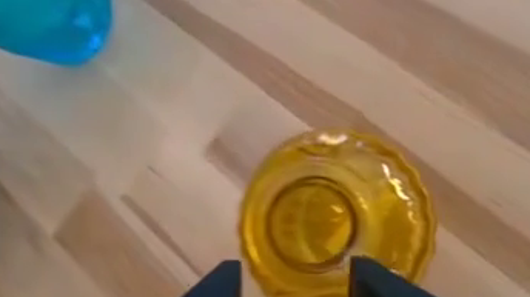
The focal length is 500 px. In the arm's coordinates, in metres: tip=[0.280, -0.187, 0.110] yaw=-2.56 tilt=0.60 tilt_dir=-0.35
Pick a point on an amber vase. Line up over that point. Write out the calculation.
Amber vase: at (333, 222)
Spot straight below the gripper: (322, 274)
Error right in the image ≈ 0.003 m
Error up in the image ≈ 0.014 m
Image right, in the arm's axes = (cos(yaw), sin(yaw)) = (cos(-2.56), sin(-2.56)) = (-0.836, -0.549)
Image up, in the arm's axes = (-sin(yaw), cos(yaw)) = (0.549, -0.836)
Move = error right × image right + error up × image up = 0.003 × (-0.836, -0.549) + 0.014 × (0.549, -0.836) = (0.005, -0.013) m
New position = tip + move = (0.280, -0.187) + (0.005, -0.013) = (0.285, -0.200) m
Distance to move = √(0.005² + (-0.013)²) = 0.014 m
Already lined up (within 0.02 m)? 0.014 < 0.02, so yes
